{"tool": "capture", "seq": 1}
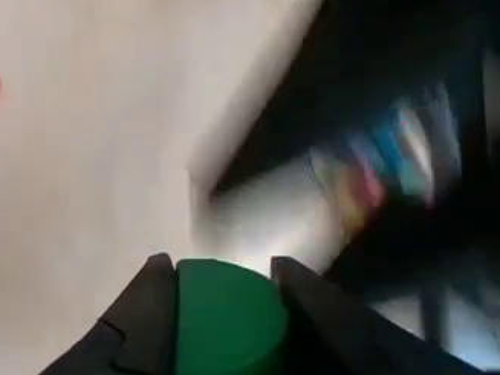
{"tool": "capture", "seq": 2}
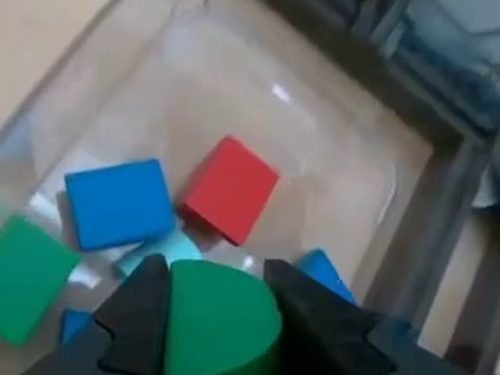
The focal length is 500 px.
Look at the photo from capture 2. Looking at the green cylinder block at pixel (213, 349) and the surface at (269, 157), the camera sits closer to the green cylinder block at pixel (213, 349).
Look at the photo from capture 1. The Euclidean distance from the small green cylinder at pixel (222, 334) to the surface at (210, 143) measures 9.3 inches.
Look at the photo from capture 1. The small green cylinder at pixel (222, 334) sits 3.2 inches from the camera.
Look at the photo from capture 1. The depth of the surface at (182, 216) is 10.8 inches.
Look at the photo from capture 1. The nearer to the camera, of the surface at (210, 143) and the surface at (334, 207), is the surface at (210, 143).
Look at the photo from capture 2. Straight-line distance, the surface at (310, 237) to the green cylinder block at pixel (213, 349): 7.1 inches.
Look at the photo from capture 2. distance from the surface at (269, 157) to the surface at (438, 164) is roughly 4.0 inches
